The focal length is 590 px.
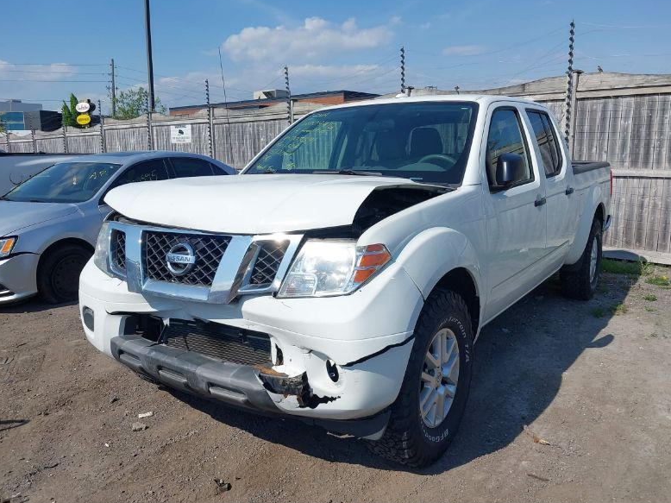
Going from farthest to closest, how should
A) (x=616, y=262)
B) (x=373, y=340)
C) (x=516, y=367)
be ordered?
(x=616, y=262), (x=516, y=367), (x=373, y=340)

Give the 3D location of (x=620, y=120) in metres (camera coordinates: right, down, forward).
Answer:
(4.01, -1.85, 8.32)

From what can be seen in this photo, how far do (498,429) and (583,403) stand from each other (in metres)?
0.71

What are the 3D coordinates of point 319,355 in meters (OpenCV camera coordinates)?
(-0.07, 0.44, 2.51)

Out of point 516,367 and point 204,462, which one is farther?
point 516,367

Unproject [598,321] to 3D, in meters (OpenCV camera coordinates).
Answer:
(2.44, 0.65, 5.50)

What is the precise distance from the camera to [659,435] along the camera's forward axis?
3.40 metres

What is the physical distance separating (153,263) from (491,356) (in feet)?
9.21

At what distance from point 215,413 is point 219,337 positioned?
1.03 meters

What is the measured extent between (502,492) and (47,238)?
497cm

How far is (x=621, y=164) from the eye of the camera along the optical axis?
8.39 metres

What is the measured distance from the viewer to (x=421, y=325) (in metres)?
2.76

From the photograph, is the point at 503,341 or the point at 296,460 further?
the point at 503,341

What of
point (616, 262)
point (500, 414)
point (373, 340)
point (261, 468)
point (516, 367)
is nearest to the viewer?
point (373, 340)

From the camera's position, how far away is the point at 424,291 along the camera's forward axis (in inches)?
107

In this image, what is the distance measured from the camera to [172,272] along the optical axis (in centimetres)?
280

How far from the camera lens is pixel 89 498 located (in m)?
2.82

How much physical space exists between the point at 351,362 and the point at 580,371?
255 centimetres

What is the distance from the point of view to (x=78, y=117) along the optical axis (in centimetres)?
2018

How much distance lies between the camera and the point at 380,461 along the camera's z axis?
10.3ft

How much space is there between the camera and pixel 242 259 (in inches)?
103

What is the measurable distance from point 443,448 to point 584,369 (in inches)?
70.9

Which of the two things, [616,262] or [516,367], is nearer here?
[516,367]
